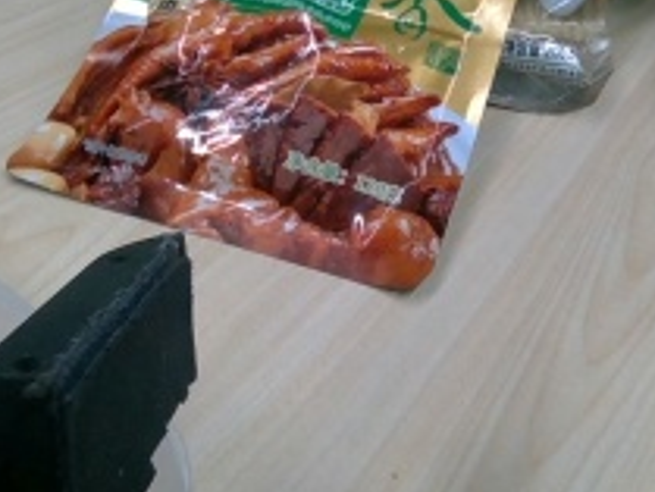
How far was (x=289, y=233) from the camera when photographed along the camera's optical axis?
0.235 m

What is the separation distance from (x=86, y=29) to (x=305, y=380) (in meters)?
0.218

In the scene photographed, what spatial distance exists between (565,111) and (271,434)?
18.9 centimetres

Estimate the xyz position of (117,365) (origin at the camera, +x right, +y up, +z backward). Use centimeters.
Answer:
(-2.2, -1.3, -7.6)

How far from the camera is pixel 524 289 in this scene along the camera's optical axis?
222mm

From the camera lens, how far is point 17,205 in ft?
0.822

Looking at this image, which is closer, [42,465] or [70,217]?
[42,465]

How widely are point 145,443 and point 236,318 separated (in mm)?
131

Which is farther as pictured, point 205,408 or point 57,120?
point 57,120

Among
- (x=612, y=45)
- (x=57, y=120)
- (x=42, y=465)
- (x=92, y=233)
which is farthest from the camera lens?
(x=612, y=45)

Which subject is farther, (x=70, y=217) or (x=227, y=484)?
(x=70, y=217)

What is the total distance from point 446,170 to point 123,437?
0.592ft

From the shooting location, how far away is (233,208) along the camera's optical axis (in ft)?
0.790

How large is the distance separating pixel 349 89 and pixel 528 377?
0.124 meters

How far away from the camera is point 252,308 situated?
21.8 cm

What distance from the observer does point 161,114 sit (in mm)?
257

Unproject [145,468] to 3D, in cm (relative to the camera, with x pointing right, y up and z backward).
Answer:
(-2.2, -2.7, -8.5)

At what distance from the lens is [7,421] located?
0.219 feet

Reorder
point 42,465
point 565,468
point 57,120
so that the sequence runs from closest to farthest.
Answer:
point 42,465
point 565,468
point 57,120

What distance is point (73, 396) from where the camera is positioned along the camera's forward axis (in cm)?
6.7

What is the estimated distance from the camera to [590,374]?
200 millimetres

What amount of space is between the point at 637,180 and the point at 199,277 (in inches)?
6.71

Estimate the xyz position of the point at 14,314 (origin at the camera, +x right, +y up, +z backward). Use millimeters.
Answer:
(-65, -14, -149)
